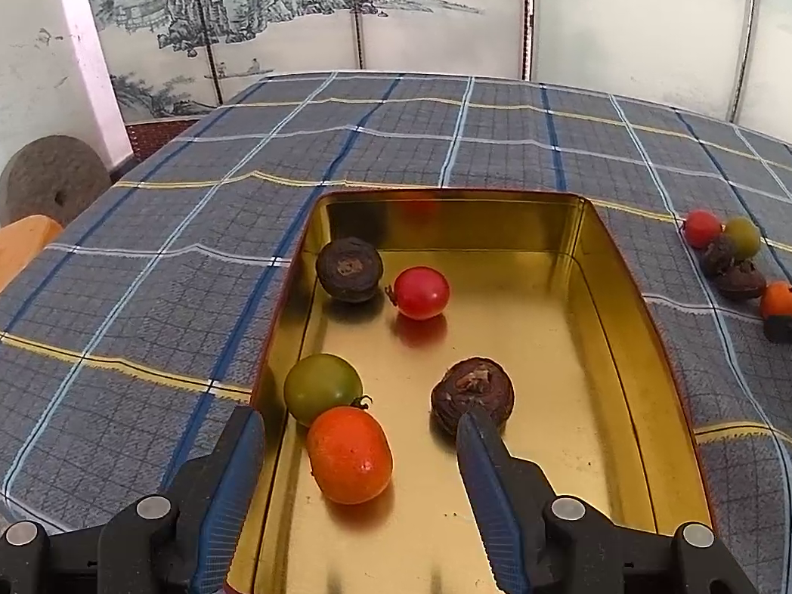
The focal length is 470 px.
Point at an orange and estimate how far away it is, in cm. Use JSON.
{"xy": [345, 441], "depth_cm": 17.3}
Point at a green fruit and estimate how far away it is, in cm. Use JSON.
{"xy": [320, 384], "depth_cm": 20.2}
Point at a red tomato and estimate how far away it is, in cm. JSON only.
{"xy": [421, 288], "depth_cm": 25.3}
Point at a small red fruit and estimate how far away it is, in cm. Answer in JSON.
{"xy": [702, 227], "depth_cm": 28.3}
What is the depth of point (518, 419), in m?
0.22
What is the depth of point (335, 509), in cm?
19.0
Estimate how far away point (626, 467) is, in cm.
18.5
